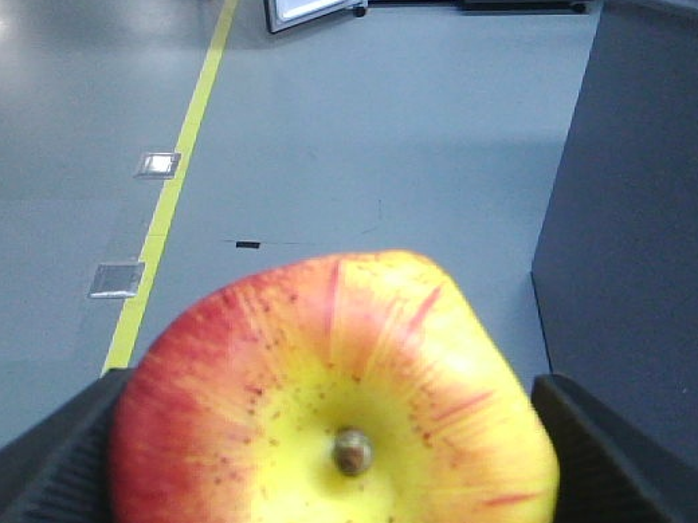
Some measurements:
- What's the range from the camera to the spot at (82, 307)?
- It's about 160 cm away.
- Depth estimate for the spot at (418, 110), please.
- Somewhere near 207 cm.
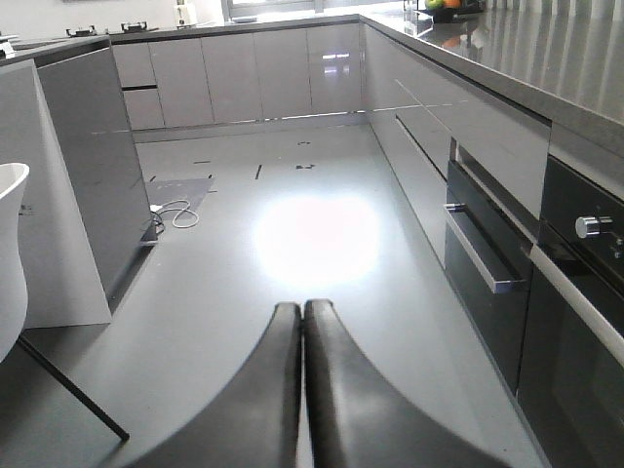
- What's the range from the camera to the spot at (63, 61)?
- It's about 152 cm away.
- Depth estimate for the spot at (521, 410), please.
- Somewhere near 111 cm.
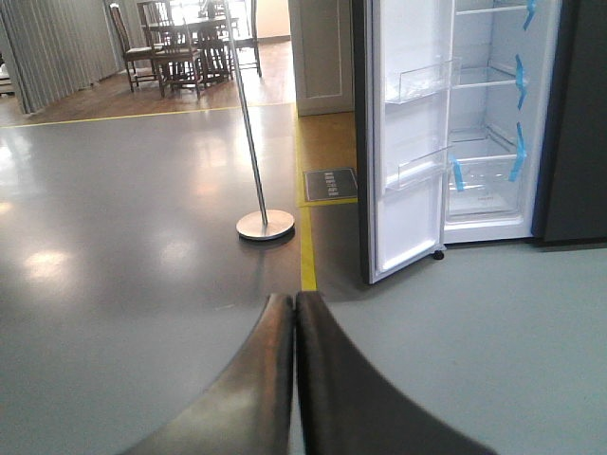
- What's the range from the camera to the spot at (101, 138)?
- It's about 402 cm away.
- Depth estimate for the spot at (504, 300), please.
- Somewhere near 152 cm.
